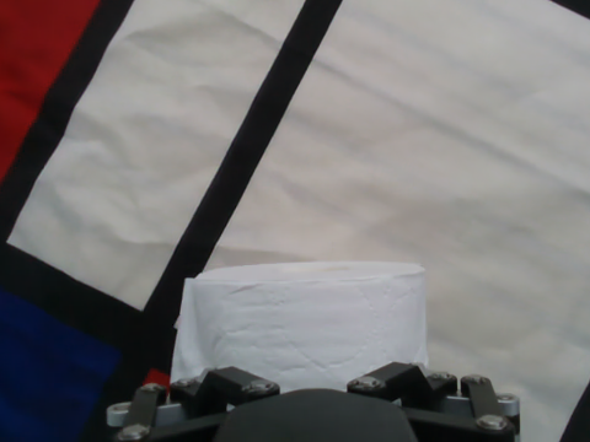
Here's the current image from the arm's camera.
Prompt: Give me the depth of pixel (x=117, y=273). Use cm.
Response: 35 centimeters or so.

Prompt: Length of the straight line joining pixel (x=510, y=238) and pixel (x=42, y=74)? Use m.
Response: Close to 0.31 meters.

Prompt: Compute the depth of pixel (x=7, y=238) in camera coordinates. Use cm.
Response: 36 centimeters or so.

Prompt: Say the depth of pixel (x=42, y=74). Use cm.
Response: That's 36 centimeters.

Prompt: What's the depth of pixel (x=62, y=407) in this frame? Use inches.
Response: The depth is 14 inches.

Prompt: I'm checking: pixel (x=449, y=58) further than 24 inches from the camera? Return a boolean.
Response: False

